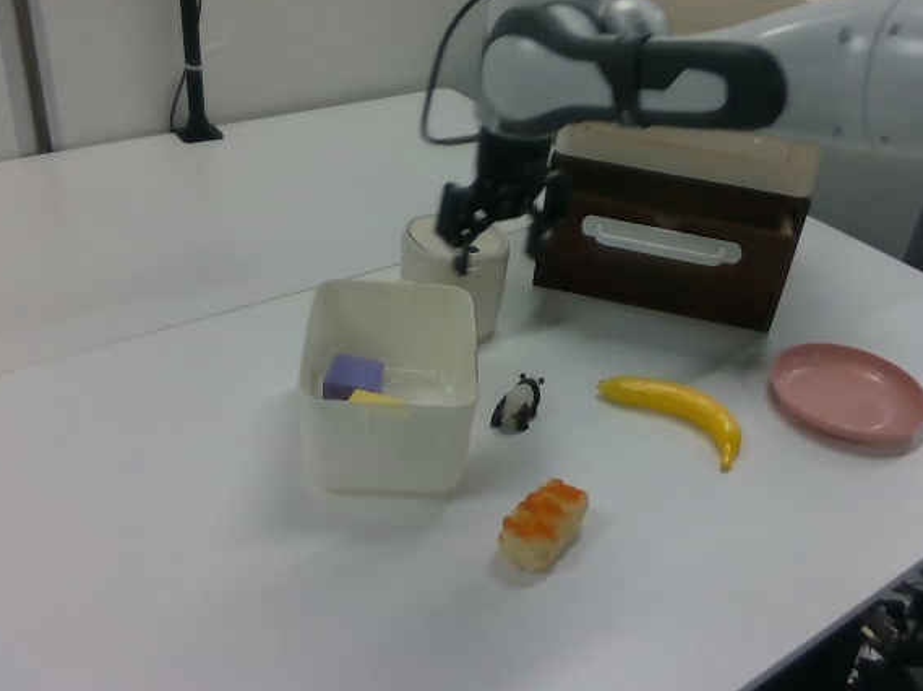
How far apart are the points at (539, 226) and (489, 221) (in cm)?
8.1
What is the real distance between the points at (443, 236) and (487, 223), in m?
0.05
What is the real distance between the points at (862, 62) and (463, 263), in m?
0.47
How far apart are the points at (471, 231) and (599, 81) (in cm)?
29.5
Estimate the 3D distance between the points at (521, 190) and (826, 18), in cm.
39.5
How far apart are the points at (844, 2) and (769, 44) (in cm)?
5.8
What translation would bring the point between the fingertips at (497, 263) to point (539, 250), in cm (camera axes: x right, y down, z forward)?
4.6, -1.4, 0.6
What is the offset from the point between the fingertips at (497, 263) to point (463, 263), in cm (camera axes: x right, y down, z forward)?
-3.6, 0.3, -3.8
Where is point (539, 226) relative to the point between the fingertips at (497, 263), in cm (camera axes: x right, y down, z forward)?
4.5, -3.9, -0.6
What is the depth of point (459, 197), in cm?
96.7
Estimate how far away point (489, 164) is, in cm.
96.1
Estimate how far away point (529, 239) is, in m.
1.08
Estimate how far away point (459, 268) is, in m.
1.03
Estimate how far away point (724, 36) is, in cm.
68.4
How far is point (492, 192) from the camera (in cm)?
98.5
